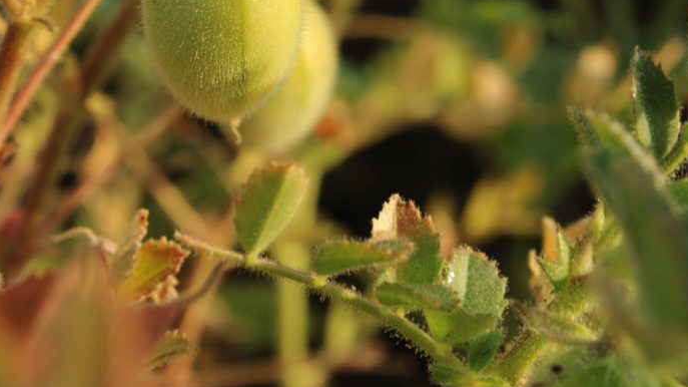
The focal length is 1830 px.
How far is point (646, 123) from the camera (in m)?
0.175
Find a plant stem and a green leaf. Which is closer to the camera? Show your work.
Plant stem: at (330, 294), depth ≈ 17.6 cm
Green leaf: at (642, 218), depth ≈ 13.9 cm
Compare the depths: 13.9 < 17.6
Answer: green leaf
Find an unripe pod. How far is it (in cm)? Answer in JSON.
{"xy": [223, 13], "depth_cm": 18.8}
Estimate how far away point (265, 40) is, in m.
0.190
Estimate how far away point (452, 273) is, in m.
0.180
